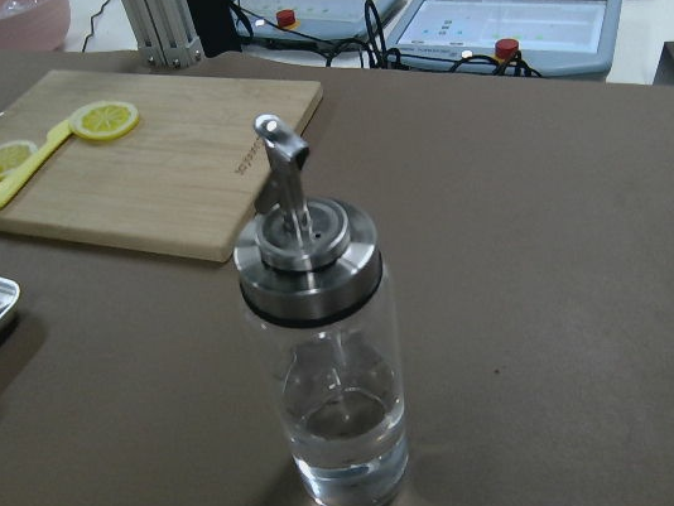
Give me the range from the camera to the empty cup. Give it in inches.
empty cup not visible
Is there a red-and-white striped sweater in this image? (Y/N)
N
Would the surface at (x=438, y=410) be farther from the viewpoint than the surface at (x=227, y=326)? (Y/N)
N
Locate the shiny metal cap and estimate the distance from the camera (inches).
(x=308, y=253), 7.9 inches
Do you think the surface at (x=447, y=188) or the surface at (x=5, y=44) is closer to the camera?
the surface at (x=447, y=188)
